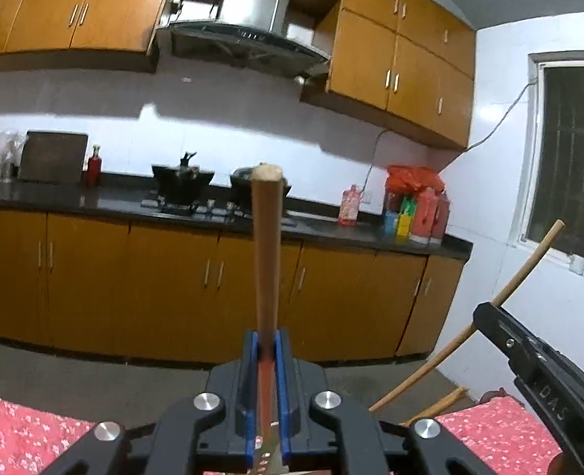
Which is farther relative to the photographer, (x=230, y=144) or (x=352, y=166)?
(x=352, y=166)

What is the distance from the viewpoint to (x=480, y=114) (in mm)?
1845

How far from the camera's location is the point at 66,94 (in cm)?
139.5

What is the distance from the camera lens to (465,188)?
1.969 m

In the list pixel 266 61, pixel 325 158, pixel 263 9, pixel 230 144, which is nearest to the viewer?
pixel 263 9

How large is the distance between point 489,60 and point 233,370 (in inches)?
99.80

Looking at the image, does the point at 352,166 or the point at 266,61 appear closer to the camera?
the point at 266,61

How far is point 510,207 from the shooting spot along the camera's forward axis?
63.39 inches

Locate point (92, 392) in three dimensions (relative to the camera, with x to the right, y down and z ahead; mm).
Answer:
(-842, 653, 1063)

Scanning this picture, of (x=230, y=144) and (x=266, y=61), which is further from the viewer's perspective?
(x=230, y=144)

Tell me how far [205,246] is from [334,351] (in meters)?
0.931

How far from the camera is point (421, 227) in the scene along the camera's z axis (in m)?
1.948

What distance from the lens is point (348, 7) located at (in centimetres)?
146.0

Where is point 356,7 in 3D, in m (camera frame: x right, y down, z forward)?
(0.394, -1.317, 1.475)

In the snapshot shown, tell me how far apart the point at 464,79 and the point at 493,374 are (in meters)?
1.916

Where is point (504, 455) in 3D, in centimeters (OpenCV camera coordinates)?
(43.1, 40.9, 41.5)

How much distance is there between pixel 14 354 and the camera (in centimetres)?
105.2

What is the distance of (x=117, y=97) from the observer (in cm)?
151.6

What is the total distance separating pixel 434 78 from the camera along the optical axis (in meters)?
1.744

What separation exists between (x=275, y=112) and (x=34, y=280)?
1.590 meters

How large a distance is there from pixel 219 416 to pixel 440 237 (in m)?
2.240

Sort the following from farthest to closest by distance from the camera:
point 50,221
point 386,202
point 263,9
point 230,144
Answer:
point 386,202, point 230,144, point 263,9, point 50,221

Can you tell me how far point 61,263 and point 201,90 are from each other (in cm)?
120.1
